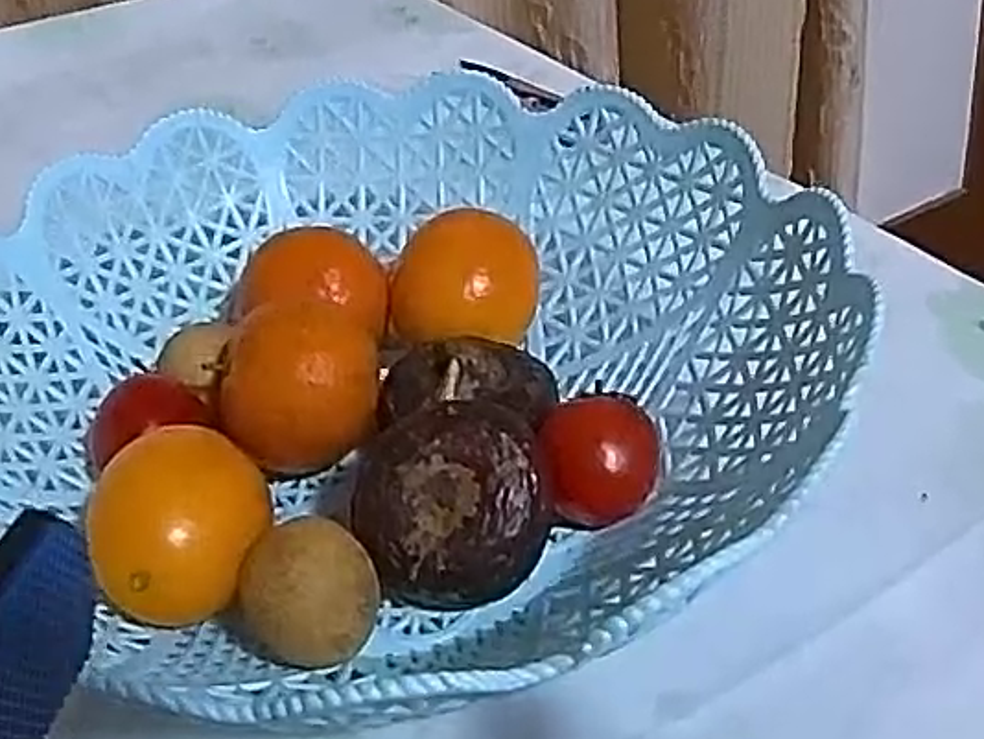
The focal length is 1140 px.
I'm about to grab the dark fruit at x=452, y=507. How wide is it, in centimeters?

roughly 3.8 cm

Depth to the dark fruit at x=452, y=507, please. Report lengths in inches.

roughly 8.4 in

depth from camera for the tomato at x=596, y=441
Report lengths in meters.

roughly 0.233 m

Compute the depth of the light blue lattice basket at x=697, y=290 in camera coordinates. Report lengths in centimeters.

roughly 27.8 cm

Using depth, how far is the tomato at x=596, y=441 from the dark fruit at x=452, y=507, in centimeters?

roughly 3.6 cm

